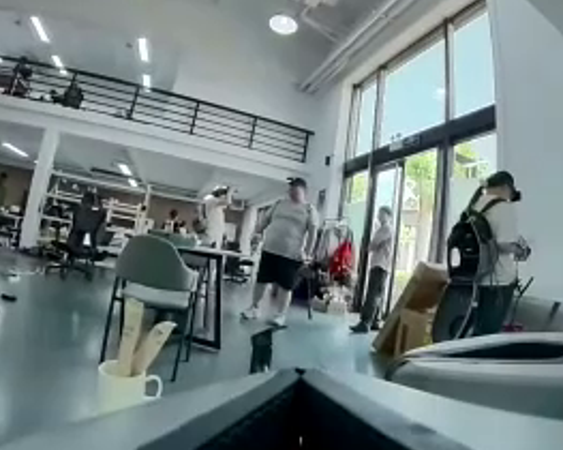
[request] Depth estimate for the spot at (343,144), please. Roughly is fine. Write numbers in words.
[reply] Six hundred fourteen centimetres.
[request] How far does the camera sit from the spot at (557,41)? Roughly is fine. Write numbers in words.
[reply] Two hundred thirteen centimetres.
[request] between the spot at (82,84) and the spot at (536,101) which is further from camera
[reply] The spot at (82,84).
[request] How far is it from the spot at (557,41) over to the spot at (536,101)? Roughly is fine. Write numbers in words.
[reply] Sixty-three centimetres.
